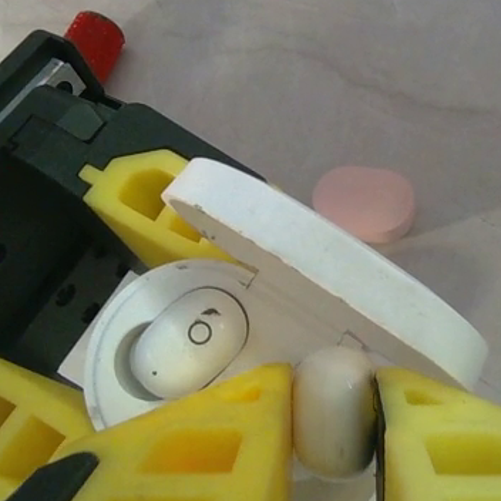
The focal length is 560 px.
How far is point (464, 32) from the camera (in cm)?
39.4
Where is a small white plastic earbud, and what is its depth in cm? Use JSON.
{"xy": [333, 390], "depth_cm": 8.2}
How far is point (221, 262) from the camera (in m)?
0.11
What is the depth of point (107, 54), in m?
0.42
